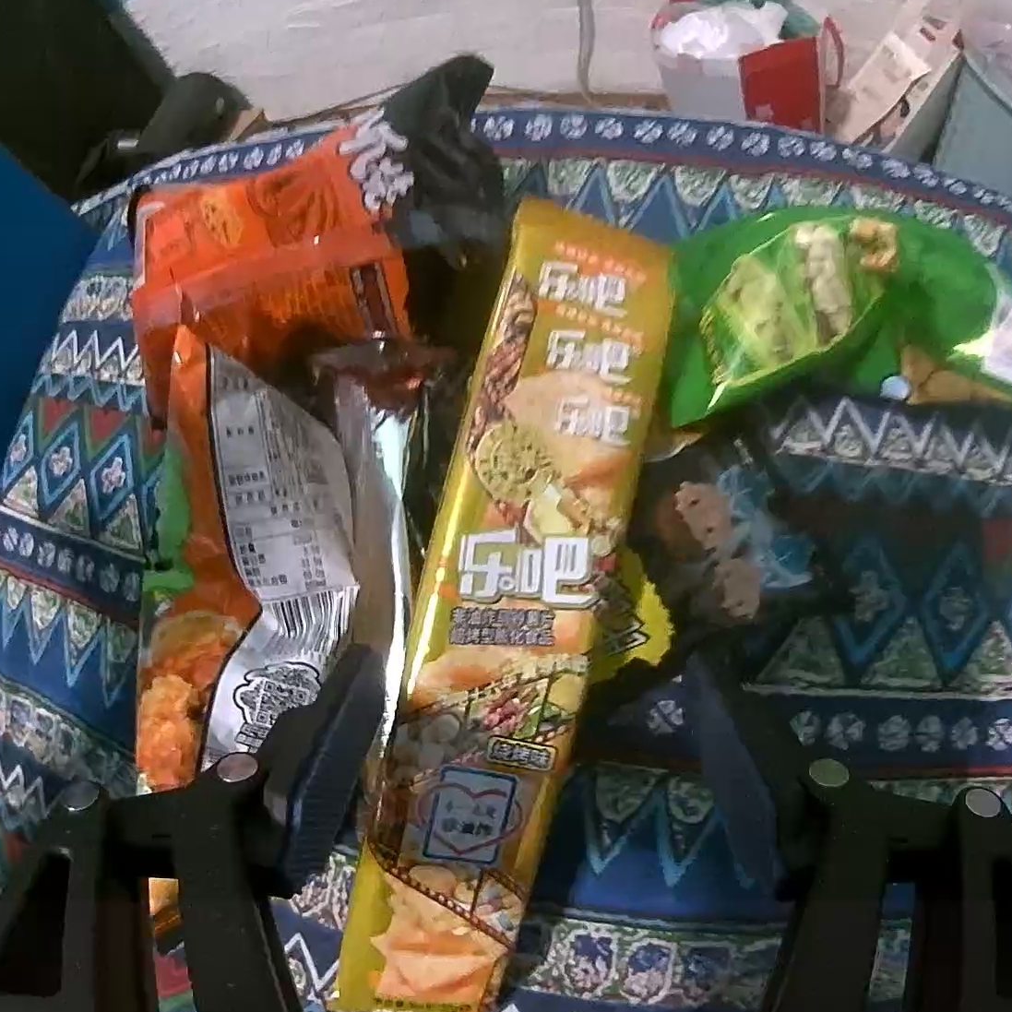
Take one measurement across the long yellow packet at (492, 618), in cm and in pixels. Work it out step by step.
Real size ≈ 3.8 cm
Edge pixels: (416, 600), (595, 643)
Size in the image = sqrt((595 - 416)^2 + (643 - 600)^2) = 184 px
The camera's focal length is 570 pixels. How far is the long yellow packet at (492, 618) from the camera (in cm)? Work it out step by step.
Depth = focal length * real size / size in the image = 570 * 3.8 / 184 = 11.8 cm
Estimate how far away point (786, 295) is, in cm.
12.1
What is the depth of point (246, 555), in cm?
11.8
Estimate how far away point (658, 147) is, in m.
0.179
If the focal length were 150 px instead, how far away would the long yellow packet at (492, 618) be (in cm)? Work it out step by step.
Depth = focal length * real size / size in the image = 150 * 3.8 / 184 = 3.1 cm
